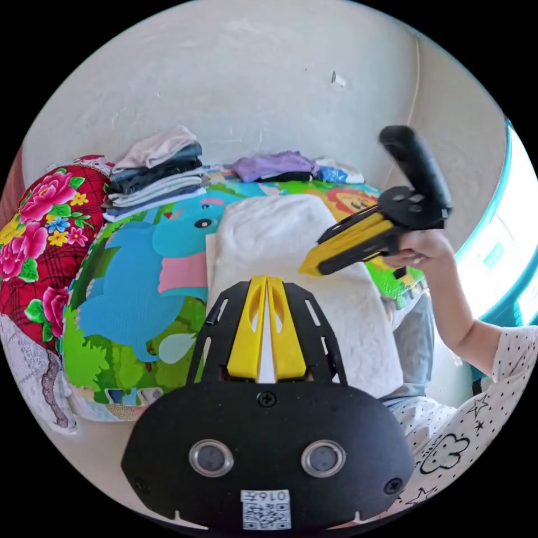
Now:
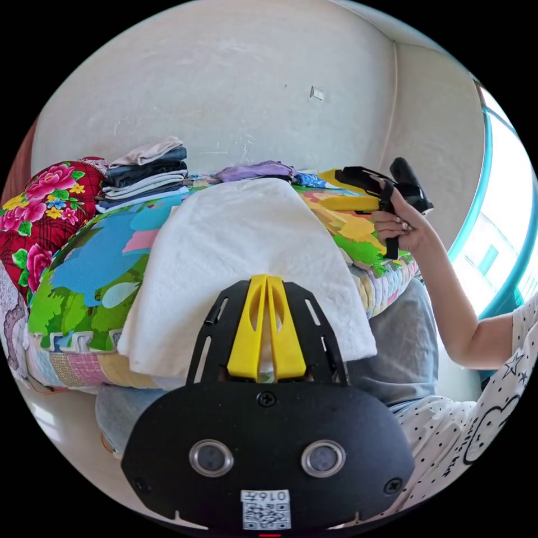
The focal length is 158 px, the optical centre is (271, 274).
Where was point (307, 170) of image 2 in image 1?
[325, 159]
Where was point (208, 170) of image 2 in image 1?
[221, 159]
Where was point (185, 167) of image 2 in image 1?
[200, 165]
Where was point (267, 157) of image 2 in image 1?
[284, 146]
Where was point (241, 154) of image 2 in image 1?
[256, 142]
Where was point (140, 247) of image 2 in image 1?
[179, 284]
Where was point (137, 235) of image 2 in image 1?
[167, 263]
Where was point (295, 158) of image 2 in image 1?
[313, 146]
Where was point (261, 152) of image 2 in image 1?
[278, 140]
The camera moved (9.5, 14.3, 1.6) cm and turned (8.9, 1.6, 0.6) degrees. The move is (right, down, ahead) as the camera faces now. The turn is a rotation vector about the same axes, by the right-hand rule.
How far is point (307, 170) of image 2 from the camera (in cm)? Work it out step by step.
Same point in image 1: (325, 159)
Lens distortion: too large to triangulate
Depth: about 124.8 cm
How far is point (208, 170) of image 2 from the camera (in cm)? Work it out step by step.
Same point in image 1: (221, 159)
Lens distortion: too large to triangulate
Depth: about 101.1 cm
